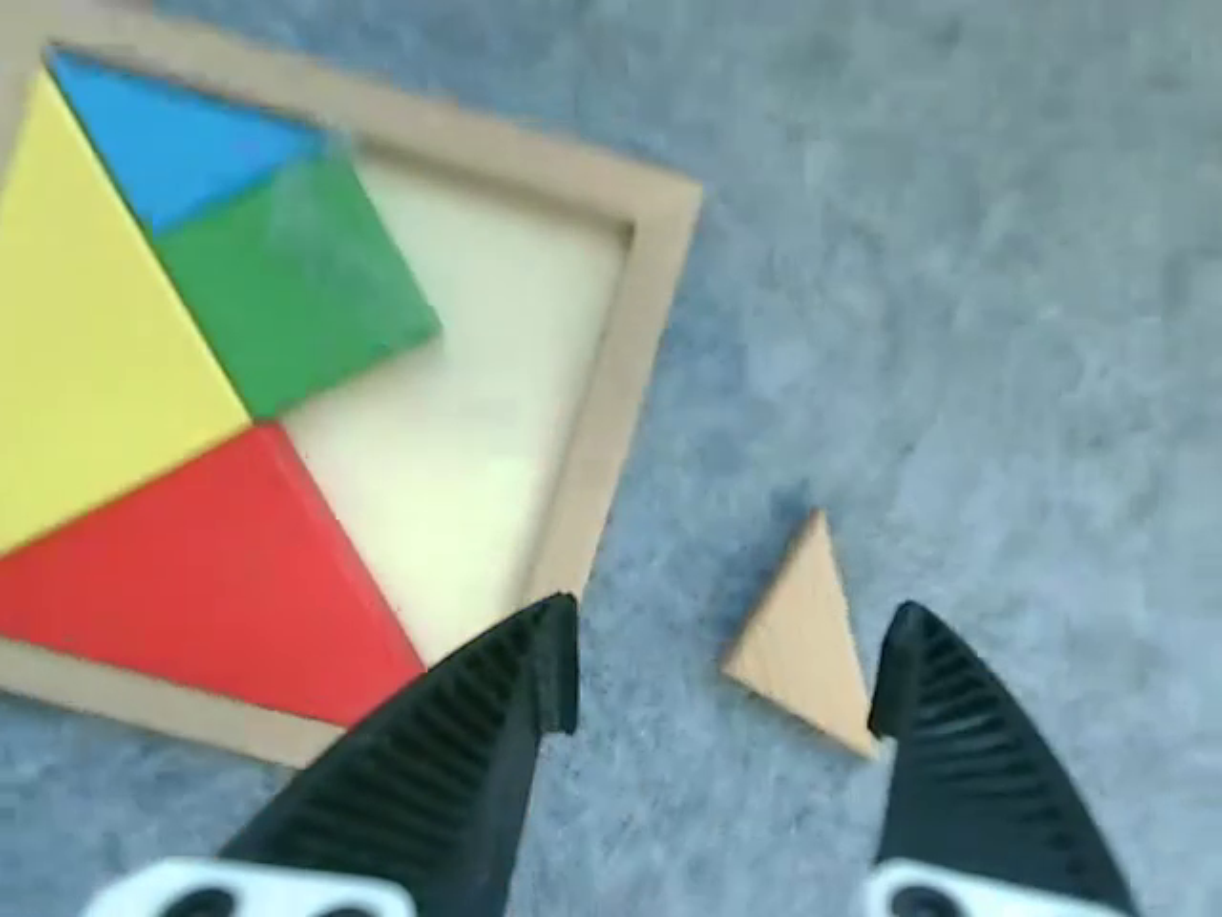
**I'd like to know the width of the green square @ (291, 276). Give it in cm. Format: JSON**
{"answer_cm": 3.5}

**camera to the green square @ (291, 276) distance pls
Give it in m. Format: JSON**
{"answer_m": 0.145}

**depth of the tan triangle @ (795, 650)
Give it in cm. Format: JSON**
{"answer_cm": 15.5}

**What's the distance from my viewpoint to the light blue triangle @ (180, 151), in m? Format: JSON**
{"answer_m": 0.143}

